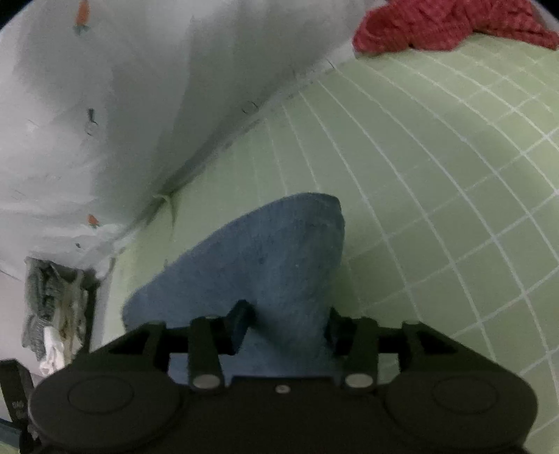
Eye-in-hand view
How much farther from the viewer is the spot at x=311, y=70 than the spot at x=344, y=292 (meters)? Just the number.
0.181
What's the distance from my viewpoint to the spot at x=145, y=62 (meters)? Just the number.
0.304
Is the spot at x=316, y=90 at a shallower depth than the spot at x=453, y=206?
nope
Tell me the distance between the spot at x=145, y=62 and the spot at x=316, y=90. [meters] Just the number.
0.295
